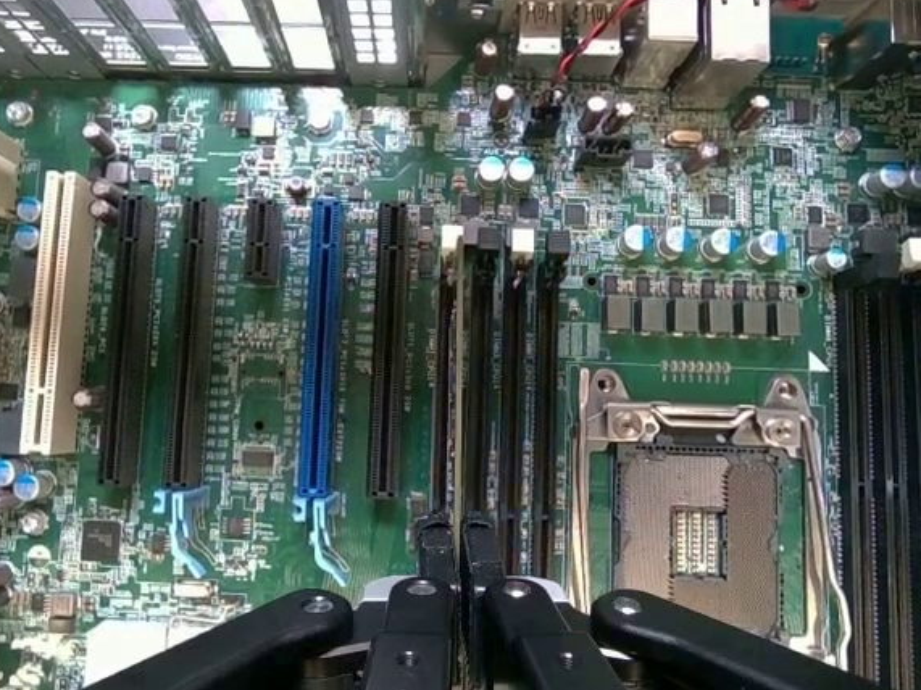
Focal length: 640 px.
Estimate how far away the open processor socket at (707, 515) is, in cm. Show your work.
Physical span: about 7.5 cm
Edges: (571, 510), (826, 521)
Span in the image = sqrt((826 - 571)^2 + (521 - 510)^2) = 255 px
Depth = focal length * physical span / span in the image = 640 * 7.5 / 255 = 18.8 cm
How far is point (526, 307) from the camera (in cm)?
19.7
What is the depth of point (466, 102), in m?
0.207
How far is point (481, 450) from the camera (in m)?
0.193
